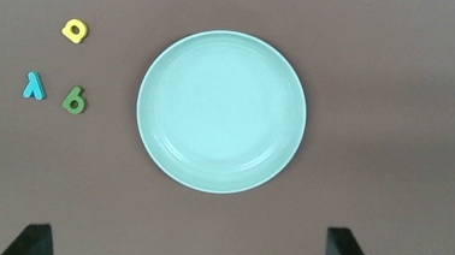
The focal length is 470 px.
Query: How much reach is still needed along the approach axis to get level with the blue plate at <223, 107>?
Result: About 40.1 cm.
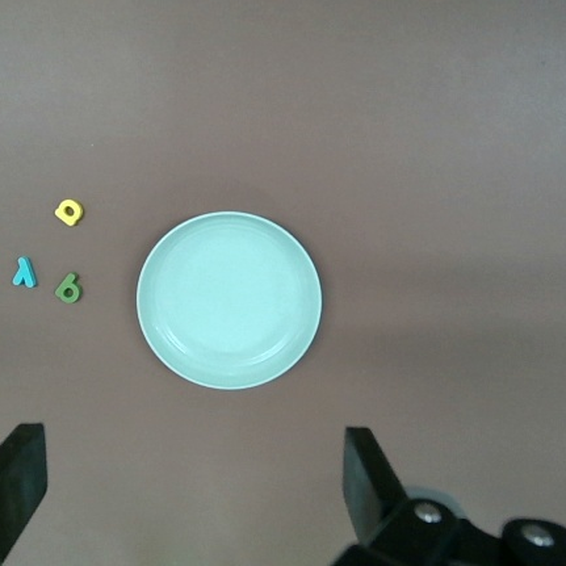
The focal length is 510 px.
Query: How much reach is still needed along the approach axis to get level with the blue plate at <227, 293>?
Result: About 40.1 cm.
